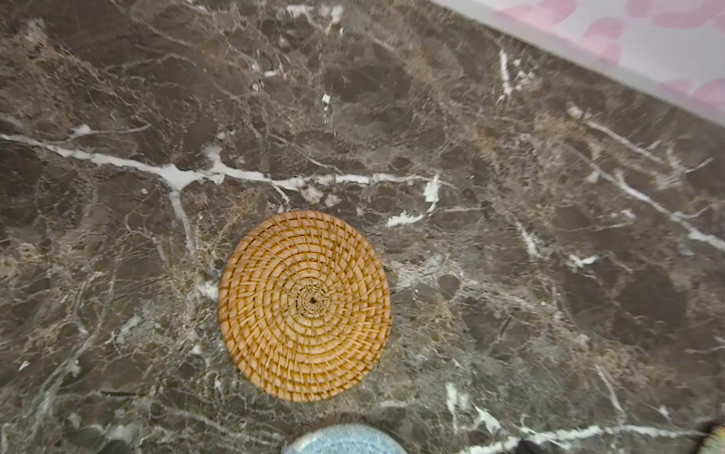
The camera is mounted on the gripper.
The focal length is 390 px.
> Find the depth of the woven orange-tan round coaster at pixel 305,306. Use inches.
9.0
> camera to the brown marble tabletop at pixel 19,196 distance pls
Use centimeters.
18.9
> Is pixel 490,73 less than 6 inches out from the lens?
no
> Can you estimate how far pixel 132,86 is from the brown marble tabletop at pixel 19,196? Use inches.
3.4
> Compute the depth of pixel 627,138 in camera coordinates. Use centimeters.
37.8
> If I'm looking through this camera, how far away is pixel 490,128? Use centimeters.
32.3
